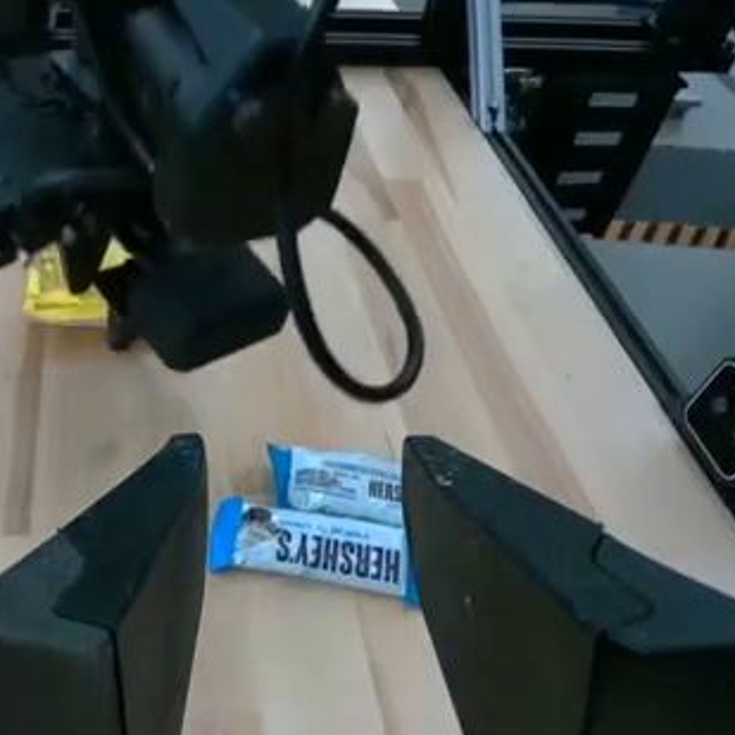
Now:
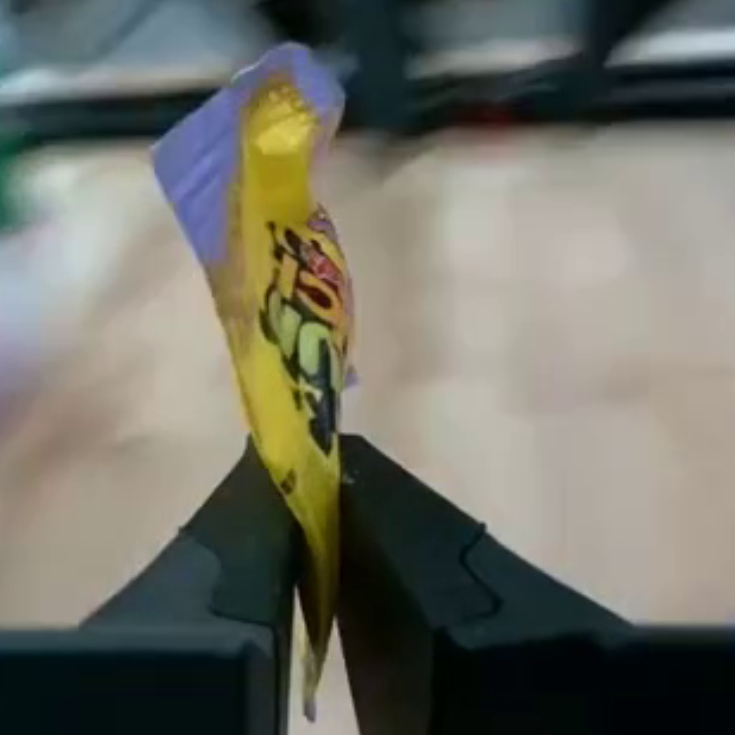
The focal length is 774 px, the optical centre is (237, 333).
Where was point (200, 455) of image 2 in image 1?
out of view
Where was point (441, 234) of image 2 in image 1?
hidden
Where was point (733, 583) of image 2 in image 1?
[281, 424]
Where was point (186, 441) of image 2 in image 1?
out of view
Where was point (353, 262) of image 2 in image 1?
hidden
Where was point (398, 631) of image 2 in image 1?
on the gripper
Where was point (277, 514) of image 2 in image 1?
on the gripper
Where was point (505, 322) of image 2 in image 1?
hidden
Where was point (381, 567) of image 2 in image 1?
on the gripper
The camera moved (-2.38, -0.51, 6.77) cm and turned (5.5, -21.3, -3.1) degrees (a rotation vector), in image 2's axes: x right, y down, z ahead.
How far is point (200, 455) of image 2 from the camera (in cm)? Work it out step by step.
In image 1: out of view, so can't triangulate
Estimated depth ~ 35.6 cm
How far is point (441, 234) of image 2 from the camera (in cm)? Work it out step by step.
In image 1: hidden, so can't triangulate
Estimated depth ~ 48.0 cm
